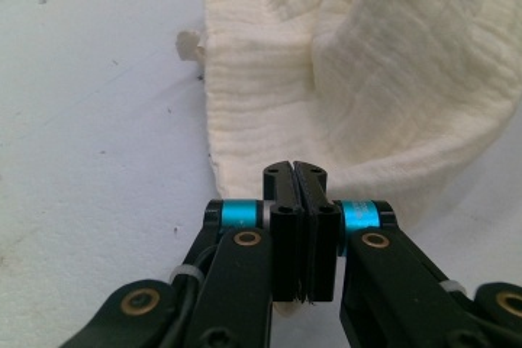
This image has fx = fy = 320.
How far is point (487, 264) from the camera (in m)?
0.118
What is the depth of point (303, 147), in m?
0.140
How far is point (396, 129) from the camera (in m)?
0.125
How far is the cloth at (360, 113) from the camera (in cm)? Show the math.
Real size ≈ 12.6 cm
Edge pixels: (208, 113), (512, 113)
Size in the image = 512 - 208 = 304 px
Distance from the camera = focal length * real size / size in the image = 320 * 12.6 / 304 = 13.3 cm
